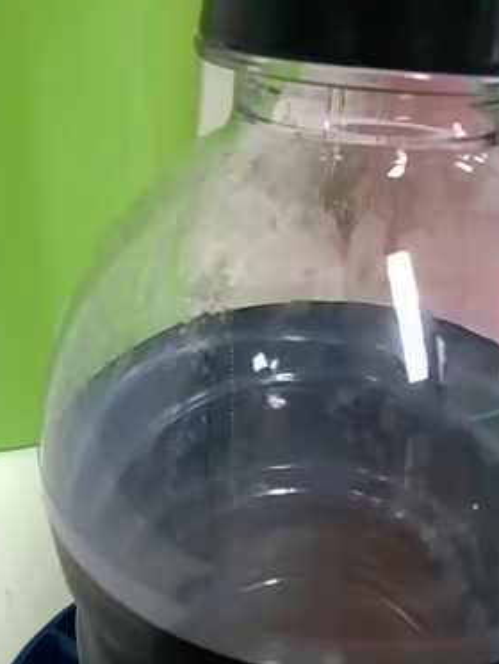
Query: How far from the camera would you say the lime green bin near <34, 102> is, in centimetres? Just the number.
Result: 18.7
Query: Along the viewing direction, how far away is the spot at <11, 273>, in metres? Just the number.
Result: 0.211
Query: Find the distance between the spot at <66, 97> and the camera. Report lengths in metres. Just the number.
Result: 0.190
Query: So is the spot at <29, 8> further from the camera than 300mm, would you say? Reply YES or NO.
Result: NO
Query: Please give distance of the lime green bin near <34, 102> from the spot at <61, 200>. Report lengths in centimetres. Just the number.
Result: 2.9
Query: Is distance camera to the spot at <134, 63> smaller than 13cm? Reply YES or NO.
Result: NO
